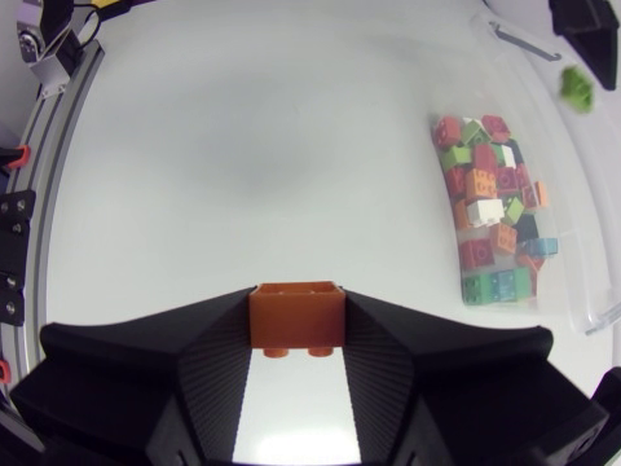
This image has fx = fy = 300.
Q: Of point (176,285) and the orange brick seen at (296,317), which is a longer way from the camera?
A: Point (176,285).
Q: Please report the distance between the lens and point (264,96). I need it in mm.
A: 333 mm.
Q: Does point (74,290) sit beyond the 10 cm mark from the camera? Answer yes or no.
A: Yes.
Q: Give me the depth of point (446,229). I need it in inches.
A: 12.2 in.
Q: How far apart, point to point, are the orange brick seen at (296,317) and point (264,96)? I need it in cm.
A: 31.3 cm.
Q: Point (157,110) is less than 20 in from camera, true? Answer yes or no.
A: Yes.
